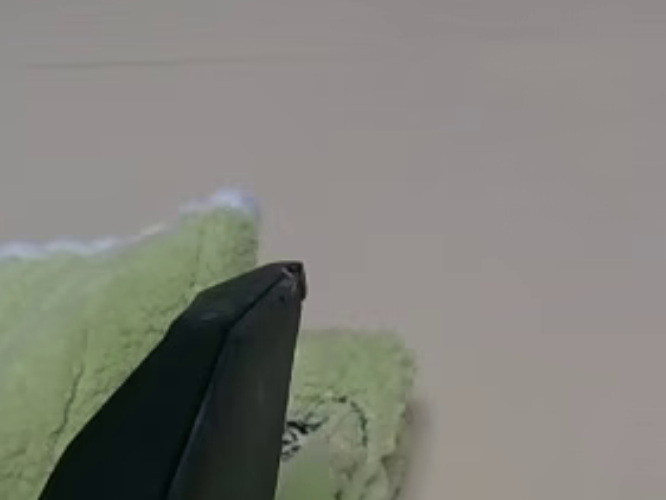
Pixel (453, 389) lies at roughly 23 centimeters from the camera.
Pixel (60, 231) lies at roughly 31 centimeters from the camera.
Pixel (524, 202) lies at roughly 30 centimeters from the camera.
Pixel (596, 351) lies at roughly 24 centimeters from the camera.
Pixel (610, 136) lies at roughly 33 centimeters from the camera.
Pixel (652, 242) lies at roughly 28 centimeters from the camera.
